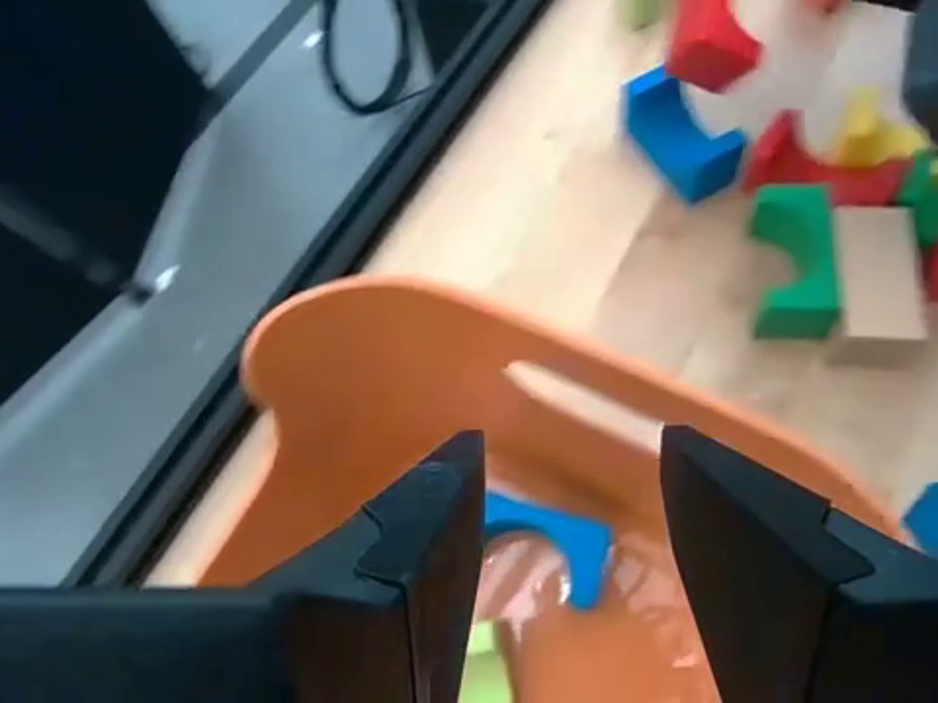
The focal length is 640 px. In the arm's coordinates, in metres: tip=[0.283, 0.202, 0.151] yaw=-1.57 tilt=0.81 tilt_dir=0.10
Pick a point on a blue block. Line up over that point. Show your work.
Blue block: pixel (696, 159)
Spot straight below the gripper: (582, 569)
Offset right in the picture ≈ 0.062 m
Offset up in the picture ≈ 0.180 m
Picture right, in the arm's axes = (cos(yaw), sin(yaw)) = (cos(-1.57), sin(-1.57)) = (0.001, -1.000)
Picture up, in the arm's axes = (-sin(yaw), cos(yaw)) = (1.000, 0.001)
Move = offset right * picture right + offset up * picture up = 0.062 * (0.001, -1.000) + 0.180 * (1.000, 0.001) = (0.180, -0.062) m
New position = tip + move = (0.283, 0.202) + (0.180, -0.062) = (0.463, 0.140) m
Distance to move = sqrt(0.180^2 + (-0.062)^2) = 0.190 m
Lined up before moving (within 0.02 m)? 0.190 >= 0.02, so no
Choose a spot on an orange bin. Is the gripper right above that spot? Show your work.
Orange bin: pixel (380, 358)
Spot straight below the gripper: (582, 569)
Offset right in the picture ≈ -0.059 m
Offset up in the picture ≈ 0.056 m
Picture right, in the arm's axes = (cos(yaw), sin(yaw)) = (cos(-1.57), sin(-1.57)) = (0.001, -1.000)
Picture up, in the arm's axes = (-sin(yaw), cos(yaw)) = (1.000, 0.001)
Move = offset right * picture right + offset up * picture up = -0.059 * (0.001, -1.000) + 0.056 * (1.000, 0.001) = (0.056, 0.059) m
New position = tip + move = (0.283, 0.202) + (0.056, 0.059) = (0.339, 0.261) m
Distance to move = sqrt(0.056^2 + 0.059^2) = 0.081 m
Lined up (within 0.02 m)? 0.081 >= 0.02, so no
